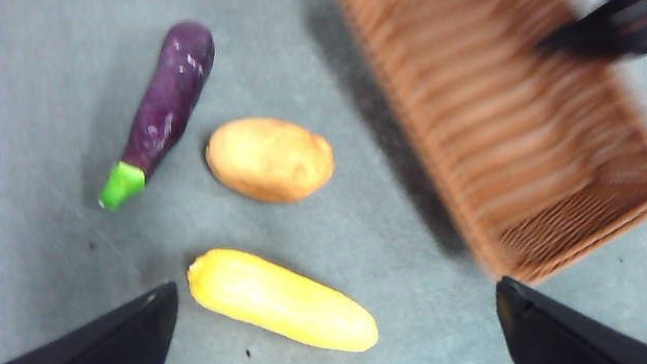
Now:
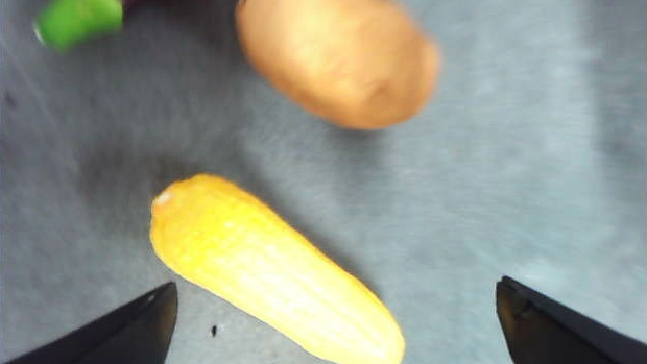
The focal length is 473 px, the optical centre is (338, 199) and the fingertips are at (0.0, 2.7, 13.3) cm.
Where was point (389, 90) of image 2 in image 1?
[304, 167]
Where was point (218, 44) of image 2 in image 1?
[202, 183]
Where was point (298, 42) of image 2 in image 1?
[243, 157]
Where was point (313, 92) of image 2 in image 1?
[261, 182]
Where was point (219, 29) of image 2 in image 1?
[200, 175]
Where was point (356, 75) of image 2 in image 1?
[281, 165]
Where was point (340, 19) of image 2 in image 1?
[262, 139]
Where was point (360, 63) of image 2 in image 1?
[281, 157]
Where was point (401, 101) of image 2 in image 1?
[314, 172]
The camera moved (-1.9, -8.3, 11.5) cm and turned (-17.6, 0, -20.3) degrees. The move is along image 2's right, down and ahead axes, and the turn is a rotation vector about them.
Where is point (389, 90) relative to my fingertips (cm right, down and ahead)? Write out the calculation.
Same point in image 1: (304, 167)
Lens distortion: small
Corrected for the turn = (304, 167) rotated by (17.6, 0, 20.3) degrees = (343, 5)
Disparity in y = 5 - 90 = -85 px
Pixels from centre = 5 - 199 = -194 px
Depth = (focal length * move down - pixels from centre * move ahead) / disparity = (473 * (-8.3) - (-194) * 11.5) / (-85) = (-3925.9 - (-2231)) / (-85) = -1694.9 / (-85) = 19.9 cm
Right of the camera = (x - centre x) * depth / focal length = (389 - 338) * 19.9 / 473 = 2.1 cm
Down from the camera = (y - centre y) * depth / focal length = (90 - 199) * 19.9 / 473 = -4.6 cm
From the fingertips = (right, down, depth) - fingertips = (2.1, -4.6, 19.9) - (0.0, 2.7, 13.3) = (2.1, -7.3, 6.6) cm
Between the fingers? no
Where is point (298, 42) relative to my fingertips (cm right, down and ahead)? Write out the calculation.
Same point in image 1: (243, 157)
Lens distortion: small
Corrected for the turn = (243, 157) rotated by (17.6, 0, 20.3) degrees = (284, -30)
Disparity in y = -30 - 42 = -72 px
Pixels from centre = -30 - 199 = -229 px
Depth = (focal length * move down - pixels from centre * move ahead) / disparity = (473 * (-8.3) - (-229) * 11.5) / (-72) = (-3925.9 - (-2633.5)) / (-72) = -1292.4 / (-72) = 18.0 cm
Right of the camera = (x - centre x) * depth / focal length = (298 - 338) * 18.0 / 473 = -1.5 cm
Down from the camera = (y - centre y) * depth / focal length = (42 - 199) * 18.0 / 473 = -6.0 cm
From the fingertips = (right, down, depth) - fingertips = (-1.5, -6.0, 18.0) - (0.0, 2.7, 13.3) = (-1.5, -8.7, 4.7) cm
Between the fingers? no
